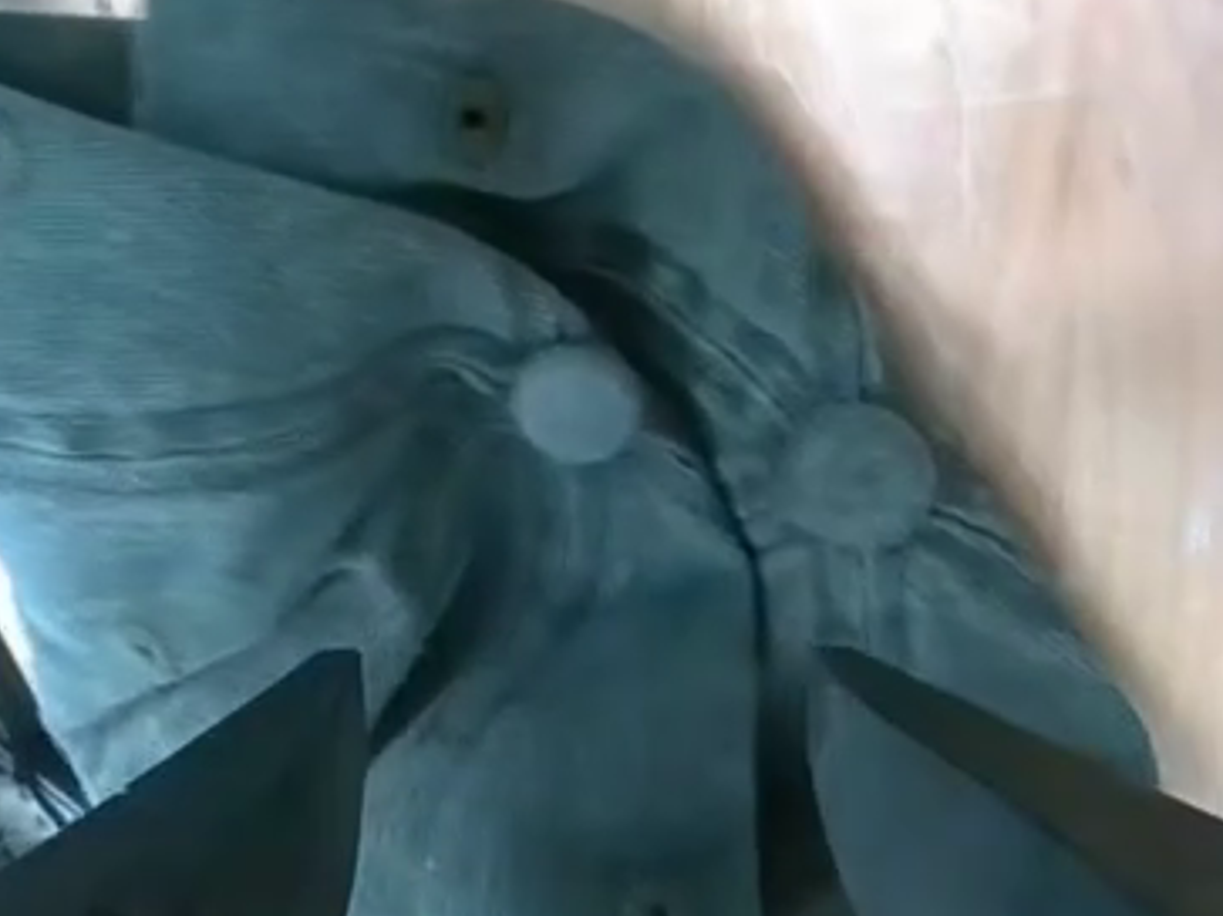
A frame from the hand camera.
Q: Can I get the width of the top button at (860,479) in inches?
A: 0.6 inches
